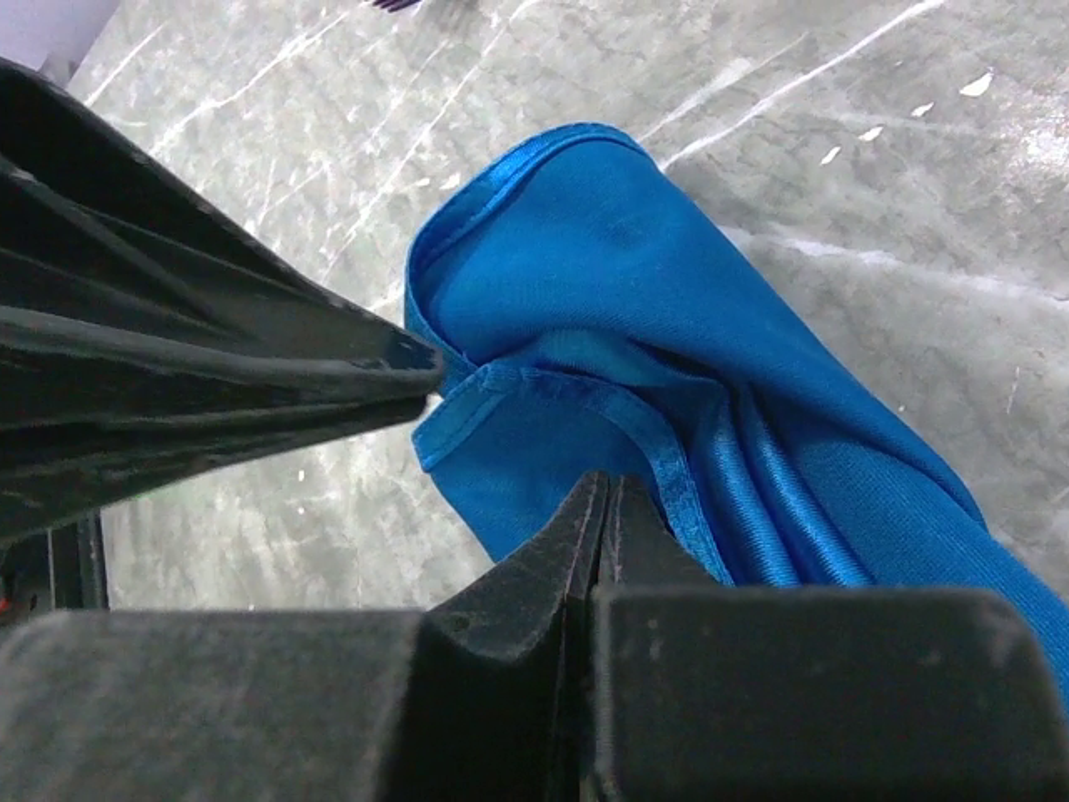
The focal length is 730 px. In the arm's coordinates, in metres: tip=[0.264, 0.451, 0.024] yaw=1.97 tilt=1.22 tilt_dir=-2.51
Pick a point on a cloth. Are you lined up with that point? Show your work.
Cloth: pixel (637, 363)
Where the gripper would land if it went straight down: (647, 496)
Gap right in the picture ≈ 0.012 m
Gap up in the picture ≈ 0.021 m
Picture right, in the arm's axes = (cos(yaw), sin(yaw)) = (cos(1.97), sin(1.97)) = (-0.389, 0.921)
Picture up, in the arm's axes = (-sin(yaw), cos(yaw)) = (-0.921, -0.389)
Move = gap right × picture right + gap up × picture up = 0.012 × (-0.389, 0.921) + 0.021 × (-0.921, -0.389) = (-0.024, 0.003) m
New position = tip + move = (0.264, 0.451) + (-0.024, 0.003) = (0.240, 0.454) m
Distance to move = √((-0.024)² + 0.003²) = 0.024 m
Lined up (within 0.02 m)? 0.024 ≥ 0.02, so no
